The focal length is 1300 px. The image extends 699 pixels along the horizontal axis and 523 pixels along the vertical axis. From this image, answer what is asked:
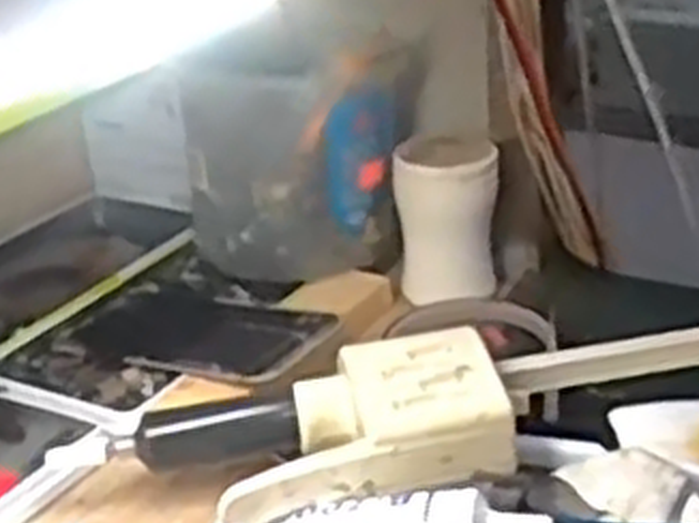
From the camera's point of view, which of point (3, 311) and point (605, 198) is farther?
point (605, 198)

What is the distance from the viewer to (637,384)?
595 millimetres

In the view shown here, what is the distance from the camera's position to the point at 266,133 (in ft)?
2.194

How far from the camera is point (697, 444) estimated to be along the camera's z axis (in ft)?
1.832

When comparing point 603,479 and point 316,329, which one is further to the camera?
point 316,329

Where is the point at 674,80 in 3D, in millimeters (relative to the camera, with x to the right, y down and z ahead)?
(333, -186, 1310)

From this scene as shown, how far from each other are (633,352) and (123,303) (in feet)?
0.904

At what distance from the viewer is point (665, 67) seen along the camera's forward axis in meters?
1.335

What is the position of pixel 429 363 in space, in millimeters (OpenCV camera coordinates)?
(33, 42, 540)

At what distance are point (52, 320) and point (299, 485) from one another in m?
0.240

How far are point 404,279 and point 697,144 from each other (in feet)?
2.301

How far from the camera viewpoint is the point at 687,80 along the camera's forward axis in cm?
131.4

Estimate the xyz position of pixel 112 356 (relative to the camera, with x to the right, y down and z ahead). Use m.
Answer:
(-0.116, 0.047, 0.653)

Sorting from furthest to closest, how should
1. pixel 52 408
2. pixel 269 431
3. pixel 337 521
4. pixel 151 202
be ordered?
pixel 151 202 > pixel 52 408 > pixel 269 431 > pixel 337 521

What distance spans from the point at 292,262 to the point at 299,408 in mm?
166

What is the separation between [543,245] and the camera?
72.2 centimetres

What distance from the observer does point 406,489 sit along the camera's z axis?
51.4 centimetres

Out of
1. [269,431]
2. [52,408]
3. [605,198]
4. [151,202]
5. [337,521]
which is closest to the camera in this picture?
[337,521]

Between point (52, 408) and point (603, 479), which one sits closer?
point (603, 479)

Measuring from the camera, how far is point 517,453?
1.795 ft

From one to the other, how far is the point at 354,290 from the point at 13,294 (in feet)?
0.635

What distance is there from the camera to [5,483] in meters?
0.580

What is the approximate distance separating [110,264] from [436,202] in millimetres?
201
